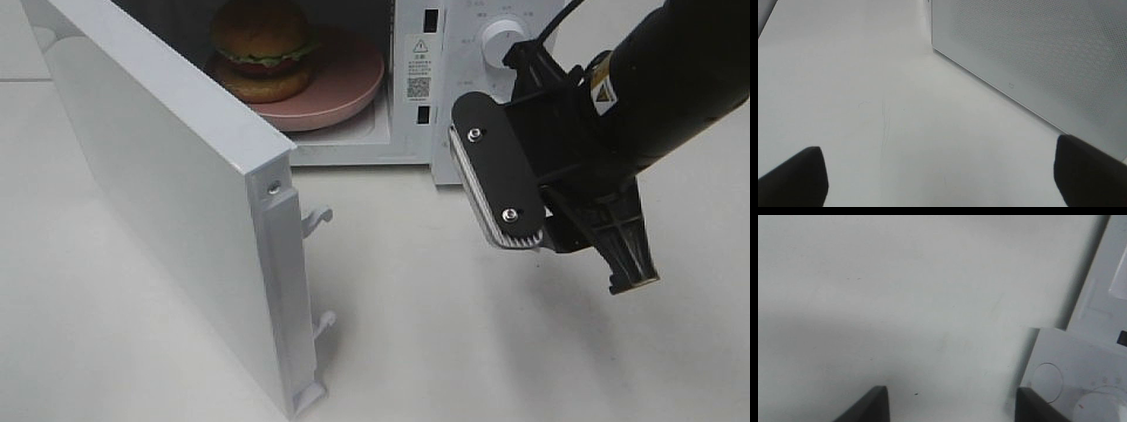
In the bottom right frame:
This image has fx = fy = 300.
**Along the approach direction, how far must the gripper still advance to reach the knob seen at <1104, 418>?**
76 mm.

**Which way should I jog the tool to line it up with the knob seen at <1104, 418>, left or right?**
Right.

